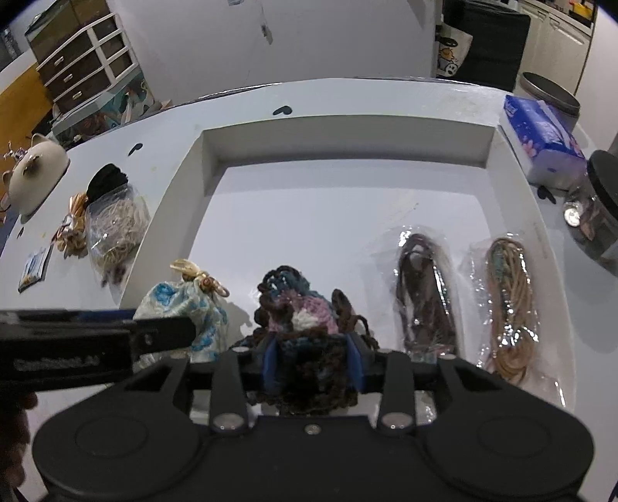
For the surface at (494, 380) versus the surface at (362, 382), closer to the camera is the surface at (494, 380).
The camera is separated from the surface at (323, 391) by 123 mm.
The depth of the surface at (357, 32) is 750 mm.
The range offset of the surface at (450, 215) beyond the surface at (429, 339) is 62 mm.
Measured from the camera, the surface at (338, 45) is 805 mm away.
